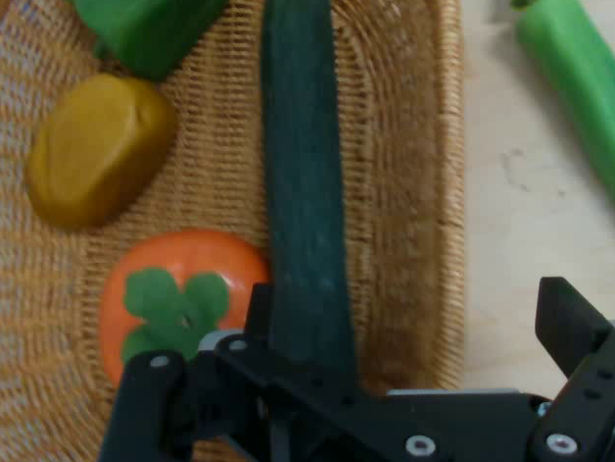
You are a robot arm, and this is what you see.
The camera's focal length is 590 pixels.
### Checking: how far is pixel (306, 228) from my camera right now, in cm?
26.8

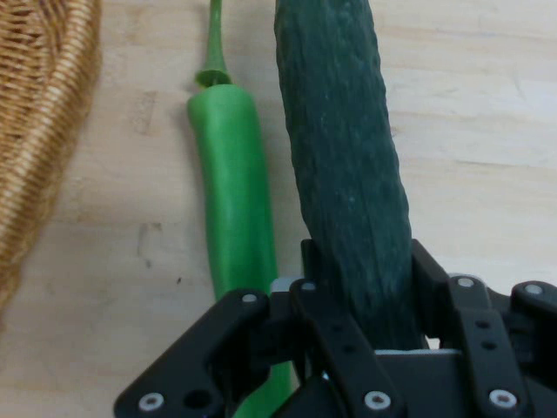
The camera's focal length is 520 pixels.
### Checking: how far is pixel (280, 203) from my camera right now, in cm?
24.5

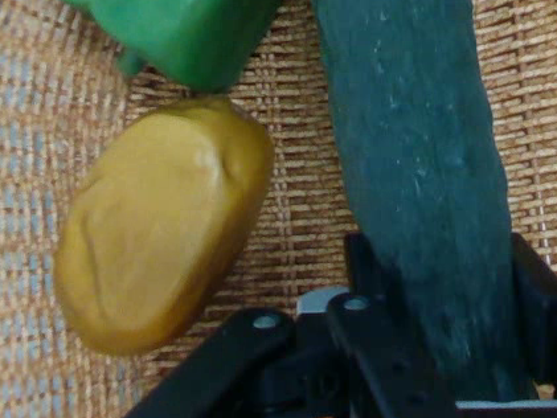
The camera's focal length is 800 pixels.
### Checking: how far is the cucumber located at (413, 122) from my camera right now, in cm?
16.4

